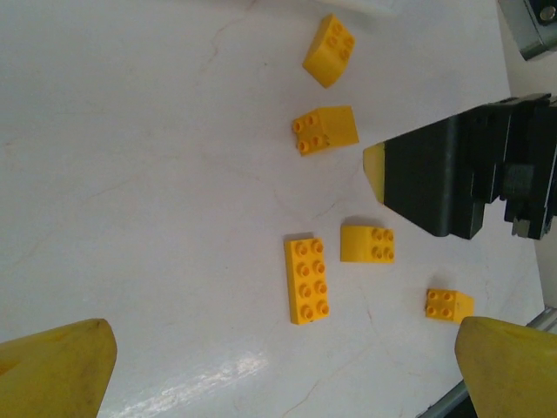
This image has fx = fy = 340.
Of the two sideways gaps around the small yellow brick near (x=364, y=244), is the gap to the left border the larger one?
yes
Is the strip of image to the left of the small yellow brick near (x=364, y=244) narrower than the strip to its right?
no
